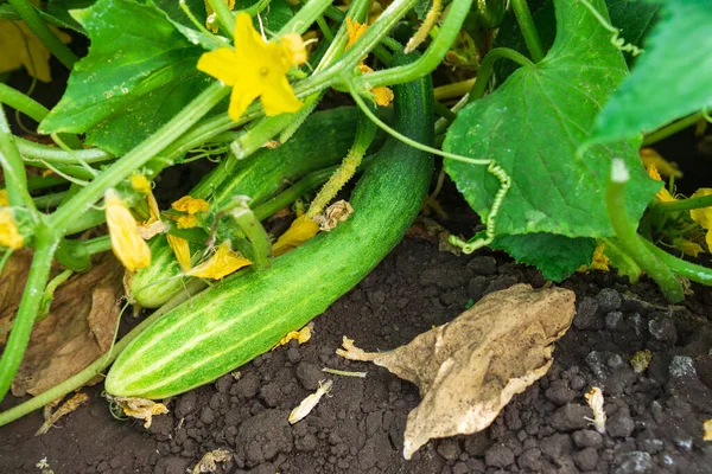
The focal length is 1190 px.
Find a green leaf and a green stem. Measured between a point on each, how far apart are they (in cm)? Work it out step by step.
Green leaf: pixel (548, 252), depth ≈ 62.7 cm
Green stem: pixel (139, 155), depth ≈ 57.4 cm
Difference in the image plane ≈ 21.2 cm
Depth difference = 62.7 - 57.4 = 5.3 cm
Total distance = √(difference in the image plane² + depth difference²) = √(21.2² + 5.3²) = 21.9 cm
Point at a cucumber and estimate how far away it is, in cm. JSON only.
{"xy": [288, 277], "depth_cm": 66.1}
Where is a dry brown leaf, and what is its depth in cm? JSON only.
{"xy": [477, 360], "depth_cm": 60.1}
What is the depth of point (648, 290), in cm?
66.9
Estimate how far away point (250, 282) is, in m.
0.66
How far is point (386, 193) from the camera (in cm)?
67.9
